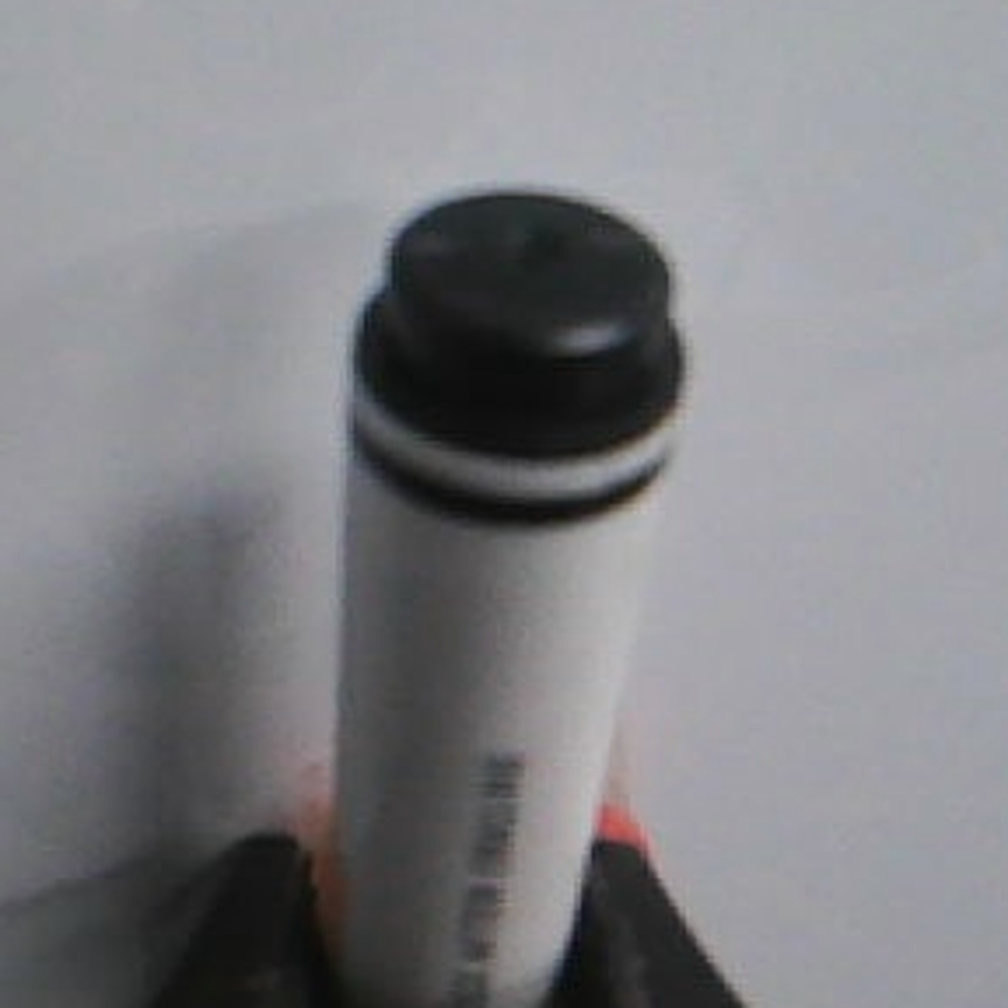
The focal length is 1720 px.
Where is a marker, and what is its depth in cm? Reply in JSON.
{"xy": [516, 341], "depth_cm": 6.9}
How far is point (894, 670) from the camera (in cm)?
15.3
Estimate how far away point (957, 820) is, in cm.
18.3
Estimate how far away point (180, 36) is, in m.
0.08
